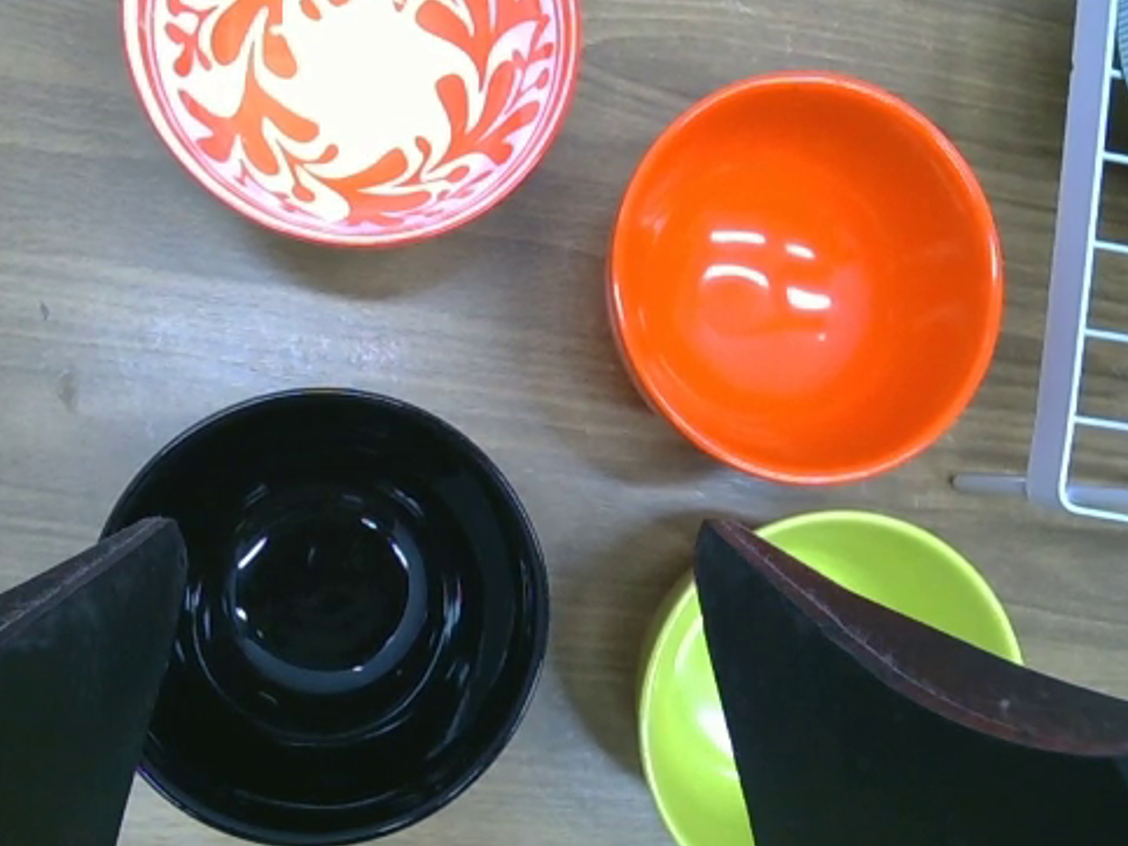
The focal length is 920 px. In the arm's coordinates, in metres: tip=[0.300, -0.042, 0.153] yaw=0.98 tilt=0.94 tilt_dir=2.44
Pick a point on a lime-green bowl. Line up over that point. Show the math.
Lime-green bowl: at (893, 562)
Spot straight below the gripper: (396, 517)
Offset right in the image ≈ 0.143 m
Offset up in the image ≈ -0.014 m
Image right, in the arm's axes = (cos(yaw), sin(yaw)) = (cos(0.98), sin(0.98)) = (0.557, 0.830)
Image up, in the arm's axes = (-sin(yaw), cos(yaw)) = (-0.830, 0.557)
Move = offset right × image right + offset up × image up = 0.143 × (0.557, 0.830) + (-0.014) × (-0.830, 0.557) = (0.091, 0.111) m
Target = tip + move = (0.300, -0.042) + (0.091, 0.111) = (0.391, 0.069) m
Distance to move = √(0.091² + 0.111²) = 0.144 m
Already lined up (within 0.02 m)? 0.144 ≥ 0.02, so no
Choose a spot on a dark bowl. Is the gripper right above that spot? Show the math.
Dark bowl: at (363, 639)
Spot straight below the gripper: (396, 517)
Offset right in the image ≈ -0.009 m
Offset up in the image ≈ -0.035 m
Image right, in the arm's axes = (cos(yaw), sin(yaw)) = (cos(0.98), sin(0.98)) = (0.557, 0.830)
Image up, in the arm's axes = (-sin(yaw), cos(yaw)) = (-0.830, 0.557)
Move = offset right × image right + offset up × image up = -0.009 × (0.557, 0.830) + (-0.035) × (-0.830, 0.557) = (0.024, -0.027) m
Target = tip + move = (0.300, -0.042) + (0.024, -0.027) = (0.324, -0.069) m
Distance to move = √(0.024² + (-0.027)²) = 0.036 m
Lined up (within 0.02 m)? 0.036 ≥ 0.02, so no
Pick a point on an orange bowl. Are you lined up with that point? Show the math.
Orange bowl: at (809, 265)
Spot straight below the gripper: (396, 517)
Offset right in the image ≈ 0.123 m
Offset up in the image ≈ 0.075 m
Image right, in the arm's axes = (cos(yaw), sin(yaw)) = (cos(0.98), sin(0.98)) = (0.557, 0.830)
Image up, in the arm's axes = (-sin(yaw), cos(yaw)) = (-0.830, 0.557)
Move = offset right × image right + offset up × image up = 0.123 × (0.557, 0.830) + 0.075 × (-0.830, 0.557) = (0.006, 0.144) m
Target = tip + move = (0.300, -0.042) + (0.006, 0.144) = (0.306, 0.102) m
Distance to move = √(0.006² + 0.144²) = 0.144 m
Lined up (within 0.02 m)? 0.144 ≥ 0.02, so no
